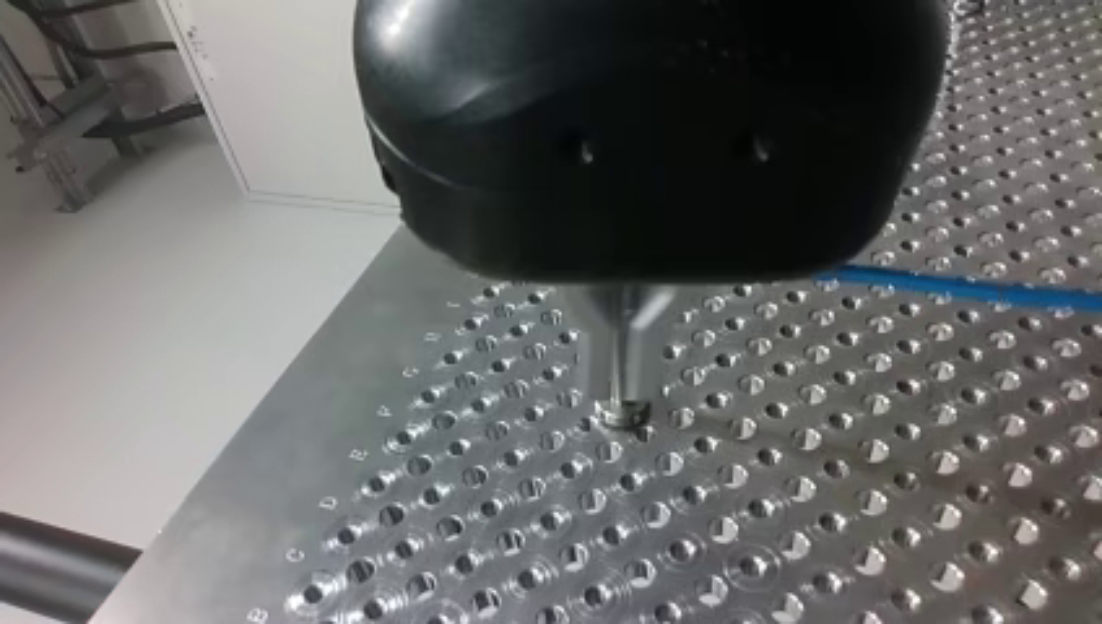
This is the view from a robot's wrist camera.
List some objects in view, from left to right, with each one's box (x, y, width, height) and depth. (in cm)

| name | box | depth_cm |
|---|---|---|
| black tube | [0, 512, 140, 112] | 28.1 |
| grey metal stand | [0, 34, 140, 177] | 170.1 |
| black tube | [8, 0, 169, 60] | 170.5 |
| black tube | [83, 104, 122, 34] | 187.1 |
| white cabinet | [159, 0, 239, 211] | 151.4 |

